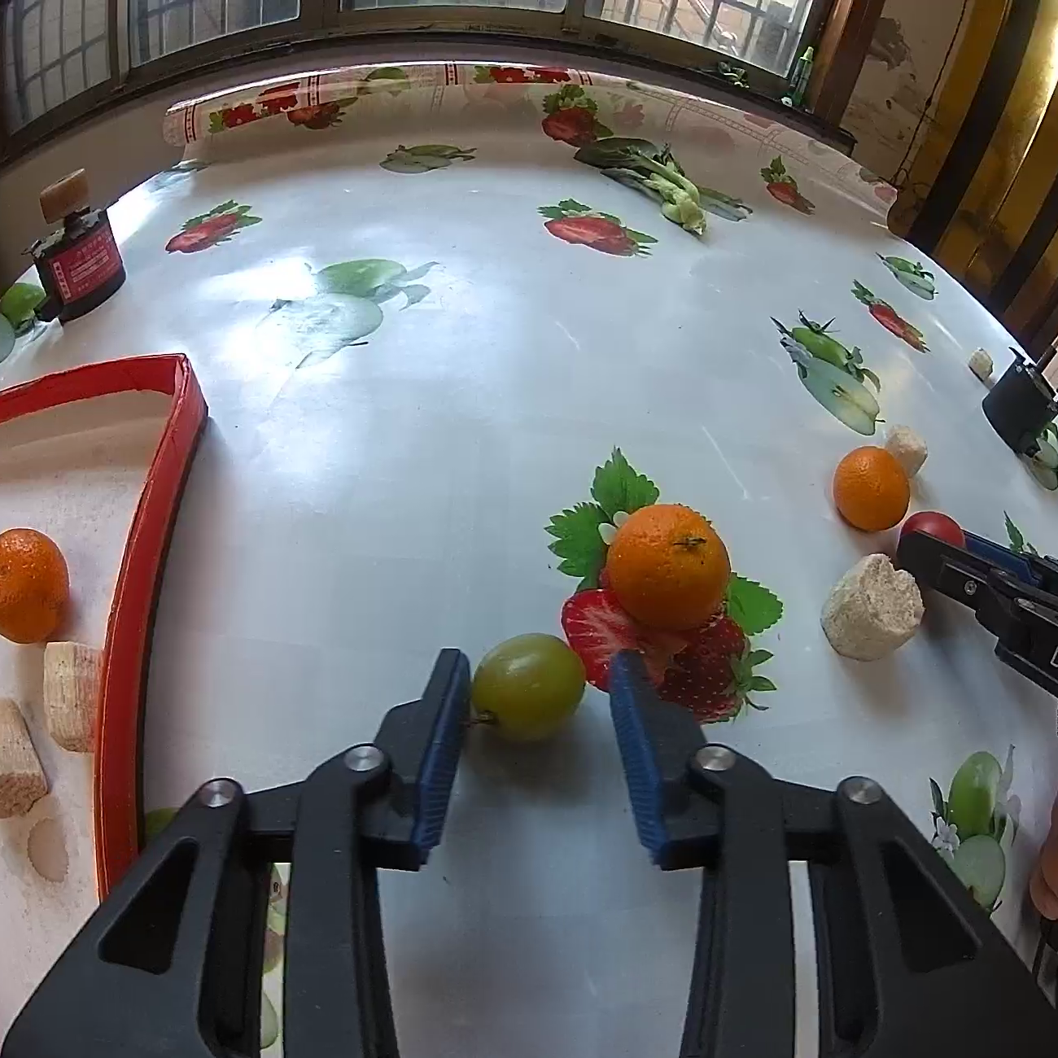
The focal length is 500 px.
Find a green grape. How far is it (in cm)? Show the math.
Pixel: (529, 686)
Edges: (497, 732), (559, 639)
Apparent size = √((559 − 497)² + (732 − 639)²) = 112 px
True size ≈ 2.6 cm
Depth = focal length × true size / apparent size = 500 × 2.6 / 112 = 11.6 cm
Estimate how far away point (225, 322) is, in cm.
19.3
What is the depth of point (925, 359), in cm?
29.4
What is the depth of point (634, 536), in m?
0.13
